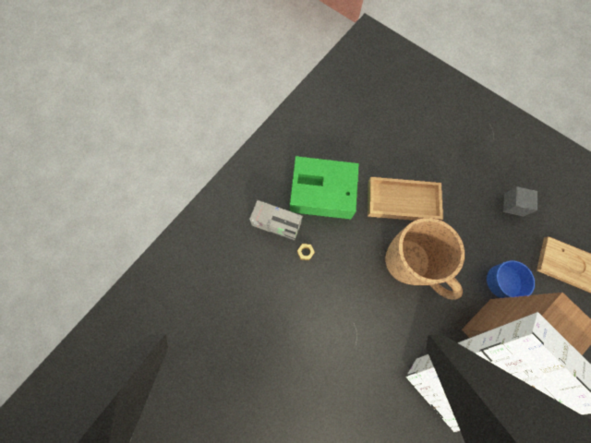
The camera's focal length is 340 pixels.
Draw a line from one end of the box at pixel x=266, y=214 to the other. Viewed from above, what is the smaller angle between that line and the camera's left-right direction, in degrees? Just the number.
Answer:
20
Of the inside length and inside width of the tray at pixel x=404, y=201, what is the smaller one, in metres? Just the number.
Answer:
0.045
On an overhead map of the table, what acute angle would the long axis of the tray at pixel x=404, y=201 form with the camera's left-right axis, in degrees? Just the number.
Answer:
4
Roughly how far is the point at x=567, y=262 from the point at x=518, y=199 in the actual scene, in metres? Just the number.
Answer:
0.106
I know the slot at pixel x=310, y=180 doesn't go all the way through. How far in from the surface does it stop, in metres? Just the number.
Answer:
0.018
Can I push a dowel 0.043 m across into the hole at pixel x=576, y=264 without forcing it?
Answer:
no
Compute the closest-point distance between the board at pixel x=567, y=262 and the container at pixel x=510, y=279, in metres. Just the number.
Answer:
0.028
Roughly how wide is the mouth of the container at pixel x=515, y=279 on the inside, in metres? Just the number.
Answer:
0.046
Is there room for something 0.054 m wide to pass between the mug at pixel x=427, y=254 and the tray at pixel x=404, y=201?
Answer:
no
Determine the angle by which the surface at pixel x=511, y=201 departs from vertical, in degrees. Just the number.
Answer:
0
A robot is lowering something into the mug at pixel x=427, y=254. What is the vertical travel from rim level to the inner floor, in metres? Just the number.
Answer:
0.073
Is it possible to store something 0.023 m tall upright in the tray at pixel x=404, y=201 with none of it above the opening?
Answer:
no
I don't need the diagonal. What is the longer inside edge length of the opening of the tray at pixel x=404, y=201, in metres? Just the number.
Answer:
0.091
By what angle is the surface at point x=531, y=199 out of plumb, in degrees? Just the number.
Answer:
90
